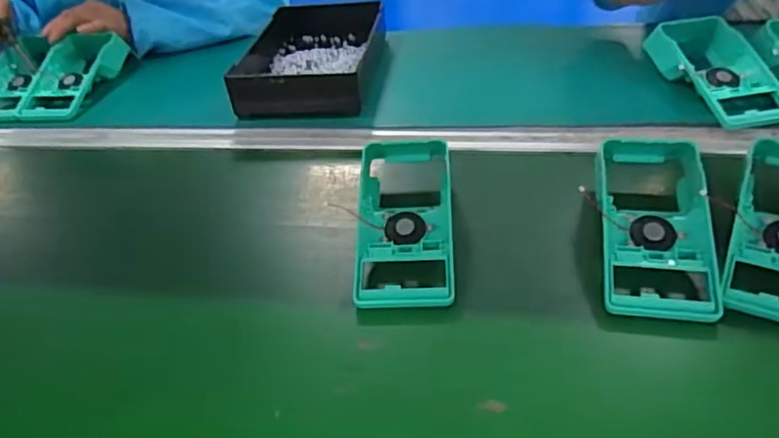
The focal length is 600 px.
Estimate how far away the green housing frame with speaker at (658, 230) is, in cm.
49.6
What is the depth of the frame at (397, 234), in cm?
52.7
